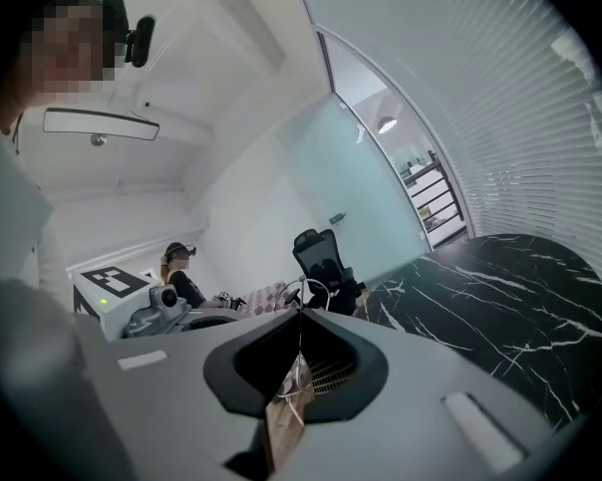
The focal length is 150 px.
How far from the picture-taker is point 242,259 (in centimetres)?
236.9

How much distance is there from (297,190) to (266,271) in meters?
1.278

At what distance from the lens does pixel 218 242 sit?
247.5 centimetres

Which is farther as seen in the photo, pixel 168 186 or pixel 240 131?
pixel 168 186

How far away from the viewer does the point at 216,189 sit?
223.2 centimetres

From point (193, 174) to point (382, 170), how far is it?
312.7 centimetres

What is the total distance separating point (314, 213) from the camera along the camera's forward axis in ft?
5.924

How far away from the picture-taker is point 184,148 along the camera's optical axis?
6.537 ft

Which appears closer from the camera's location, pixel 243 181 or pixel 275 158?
pixel 275 158

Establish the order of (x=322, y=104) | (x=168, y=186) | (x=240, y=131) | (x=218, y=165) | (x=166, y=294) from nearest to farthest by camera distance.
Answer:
1. (x=166, y=294)
2. (x=322, y=104)
3. (x=240, y=131)
4. (x=218, y=165)
5. (x=168, y=186)

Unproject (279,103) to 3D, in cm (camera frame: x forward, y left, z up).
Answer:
(157.8, 29.4, 184.7)

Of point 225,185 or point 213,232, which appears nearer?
point 225,185

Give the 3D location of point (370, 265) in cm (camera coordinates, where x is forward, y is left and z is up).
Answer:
(175.2, -85.5, -31.2)

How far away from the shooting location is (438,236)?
1.669 m

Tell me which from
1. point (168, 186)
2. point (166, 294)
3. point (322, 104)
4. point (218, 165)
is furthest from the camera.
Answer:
point (168, 186)

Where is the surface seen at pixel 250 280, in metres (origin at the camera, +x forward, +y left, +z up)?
(2.421, 0.843, -0.672)

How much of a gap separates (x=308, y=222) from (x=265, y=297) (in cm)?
100.5

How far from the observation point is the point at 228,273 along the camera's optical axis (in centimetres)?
257.1

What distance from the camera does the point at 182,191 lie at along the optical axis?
2605mm

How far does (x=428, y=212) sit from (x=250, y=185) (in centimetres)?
249.1

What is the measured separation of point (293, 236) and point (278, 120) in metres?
1.565

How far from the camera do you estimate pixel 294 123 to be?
1.592 meters

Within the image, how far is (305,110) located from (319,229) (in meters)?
1.528
